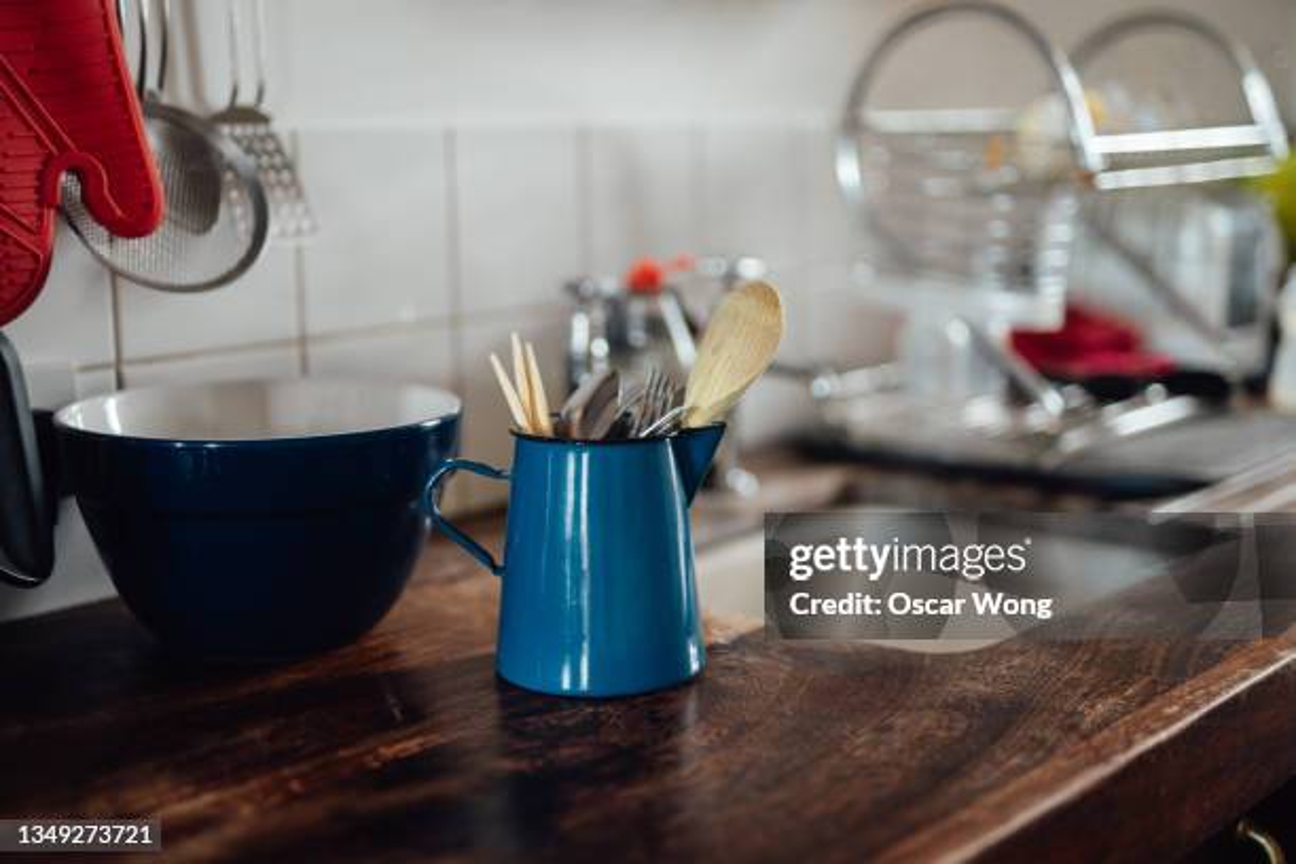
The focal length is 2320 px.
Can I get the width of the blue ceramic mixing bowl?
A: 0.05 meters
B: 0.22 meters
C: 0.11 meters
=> B
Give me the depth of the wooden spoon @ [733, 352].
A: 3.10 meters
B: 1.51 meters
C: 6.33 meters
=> B
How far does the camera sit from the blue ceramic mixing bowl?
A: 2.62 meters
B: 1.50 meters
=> B
